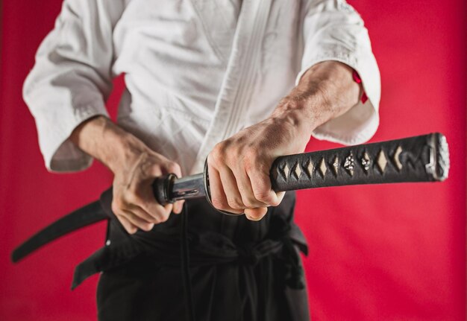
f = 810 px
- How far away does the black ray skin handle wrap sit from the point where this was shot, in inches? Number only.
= 30.6
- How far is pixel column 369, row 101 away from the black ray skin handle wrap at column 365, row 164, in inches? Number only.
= 14.1
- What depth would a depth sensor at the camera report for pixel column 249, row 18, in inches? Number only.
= 45.4
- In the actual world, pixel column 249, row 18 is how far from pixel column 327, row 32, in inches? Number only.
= 4.6
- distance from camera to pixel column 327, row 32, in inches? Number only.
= 43.6
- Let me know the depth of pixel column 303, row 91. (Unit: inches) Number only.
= 39.7
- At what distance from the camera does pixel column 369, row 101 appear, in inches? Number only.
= 44.1
